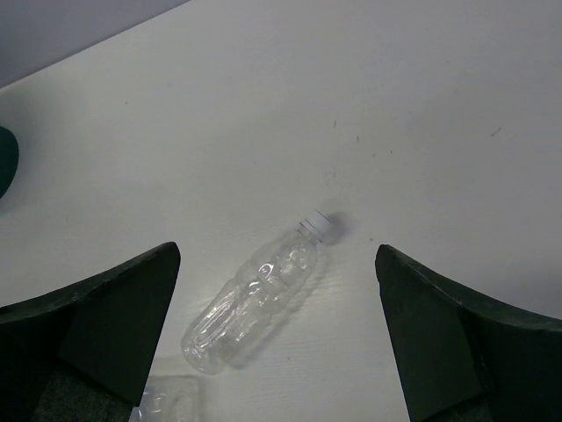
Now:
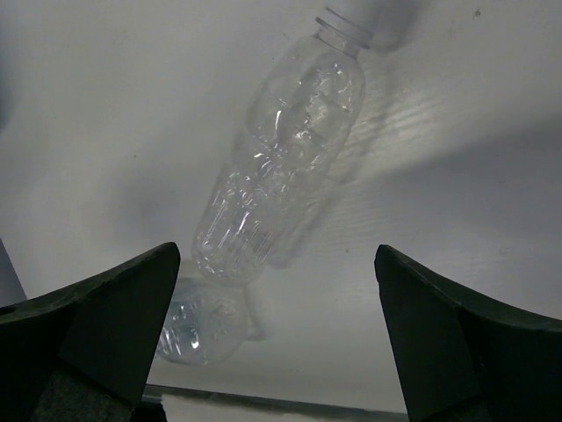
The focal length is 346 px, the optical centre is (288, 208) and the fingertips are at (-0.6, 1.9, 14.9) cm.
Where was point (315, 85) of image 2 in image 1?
[288, 253]
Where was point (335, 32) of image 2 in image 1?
[307, 231]
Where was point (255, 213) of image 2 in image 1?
[239, 319]
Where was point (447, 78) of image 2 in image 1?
[357, 265]
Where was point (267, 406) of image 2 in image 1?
out of view
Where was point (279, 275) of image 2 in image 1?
[234, 375]
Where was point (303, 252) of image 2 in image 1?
[256, 358]
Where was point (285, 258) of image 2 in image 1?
[242, 362]
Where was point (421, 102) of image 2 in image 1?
[343, 274]
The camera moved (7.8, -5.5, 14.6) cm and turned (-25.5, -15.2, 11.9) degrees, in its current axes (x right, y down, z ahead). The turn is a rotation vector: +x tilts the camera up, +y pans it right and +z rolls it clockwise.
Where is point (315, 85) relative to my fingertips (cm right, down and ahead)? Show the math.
In image 1: (288, 253)
Lens distortion: small
Corrected for the turn = (288, 253) rotated by (25.5, 15.2, -11.9) degrees = (378, 82)
Shift in x = 378 − 315 = 63 px
Pixels from centre = 378 − 288 = 90 px
Depth = (focal length × move right − pixels from centre × move ahead) ÷ shift = (346 × 7.8 − 90 × 14.6) ÷ 63 = (2698.8 − 1314) ÷ 63 = 1384.8 ÷ 63 = 22.0 cm
Right of the camera = (x − centre x) × depth ÷ focal length = (315 − 288) × 22.0 ÷ 346 = 1.7 cm
Down from the camera = (y − centre y) × depth ÷ focal length = (85 − 208) × 22.0 ÷ 346 = -7.8 cm
From the fingertips = (right, down, depth) − fingertips = (1.7, -7.8, 22.0) − (-0.6, 1.9, 14.9) = (2.3, -9.7, 7.1) cm
Between the fingers? no
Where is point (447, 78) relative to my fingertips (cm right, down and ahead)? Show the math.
In image 1: (357, 265)
Lens distortion: small, but the parallax is too slight for a reliable depth
Depth by eye ≈ 18.2 cm
Right of the camera = (x − centre x) × depth ÷ focal length = (447 − 288) × 18.2 ÷ 346 = 8.4 cm
Down from the camera = (y − centre y) × depth ÷ focal length = (78 − 208) × 18.2 ÷ 346 = -6.8 cm
From the fingertips = (right, down, depth) − fingertips = (8.4, -6.8, 18.2) − (-0.6, 1.9, 14.9) = (9.0, -8.7, 3.3) cm
Between the fingers? no
